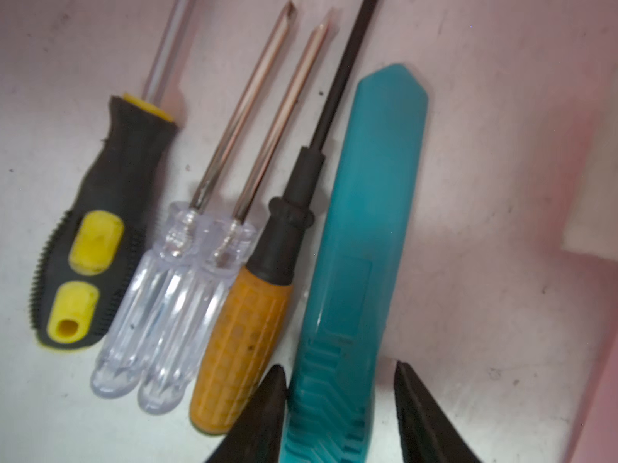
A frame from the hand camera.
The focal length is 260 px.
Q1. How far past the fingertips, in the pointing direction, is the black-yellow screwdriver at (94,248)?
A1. 9 mm

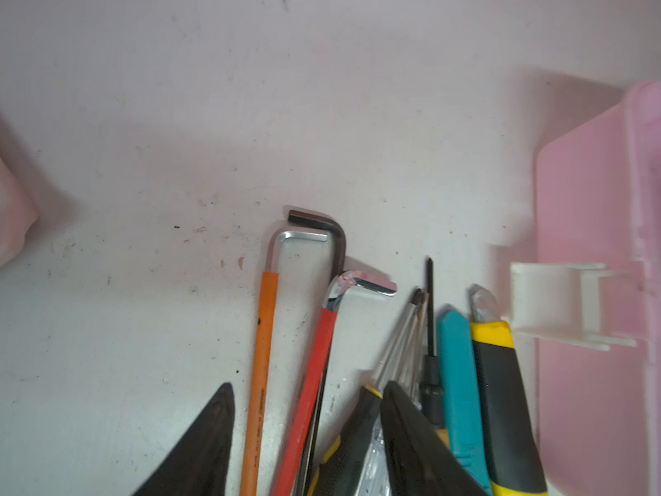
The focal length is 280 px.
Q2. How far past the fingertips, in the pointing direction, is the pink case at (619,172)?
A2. 108 mm

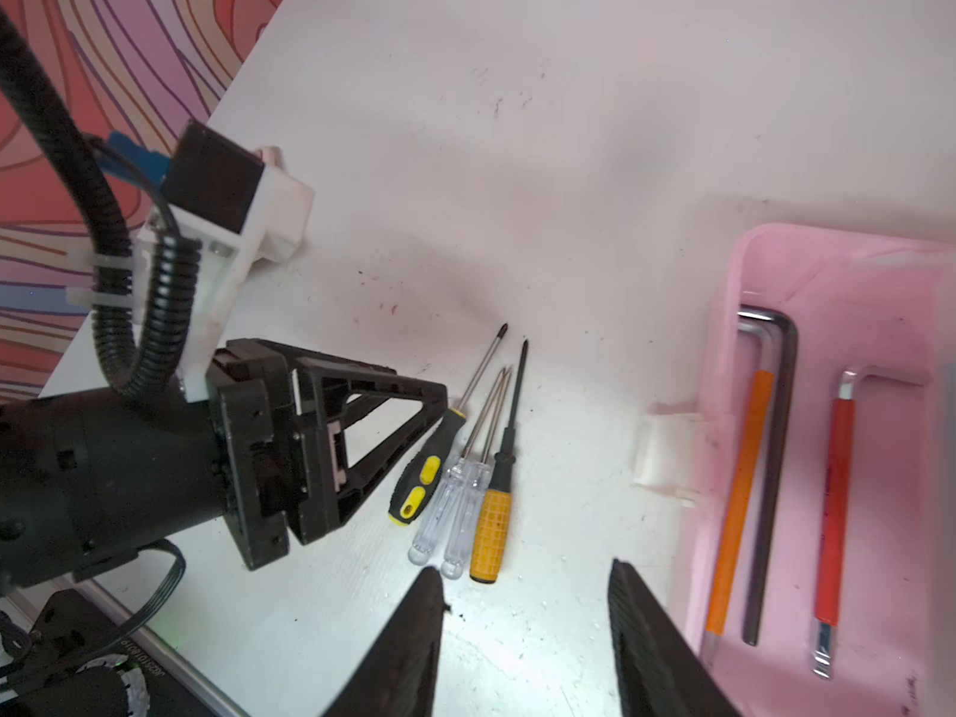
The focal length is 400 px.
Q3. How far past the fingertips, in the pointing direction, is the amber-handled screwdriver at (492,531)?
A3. 130 mm

